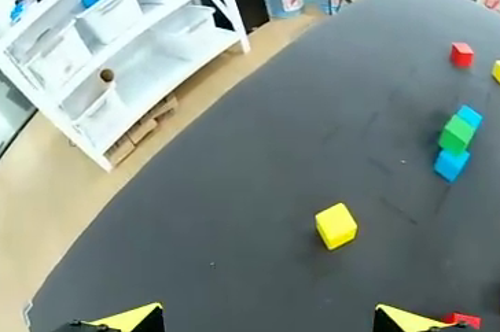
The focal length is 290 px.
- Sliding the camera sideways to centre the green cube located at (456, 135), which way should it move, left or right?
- right
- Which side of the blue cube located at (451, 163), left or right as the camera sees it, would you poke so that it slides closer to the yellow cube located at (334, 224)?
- right
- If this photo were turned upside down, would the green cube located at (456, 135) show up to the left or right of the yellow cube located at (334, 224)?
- left
